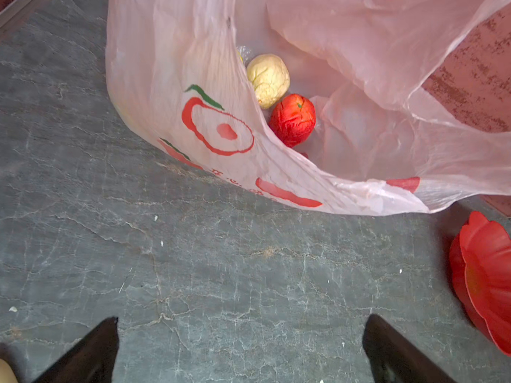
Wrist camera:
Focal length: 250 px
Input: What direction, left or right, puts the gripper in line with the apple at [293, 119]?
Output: Right
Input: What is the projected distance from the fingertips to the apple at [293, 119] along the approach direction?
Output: 0.31 metres
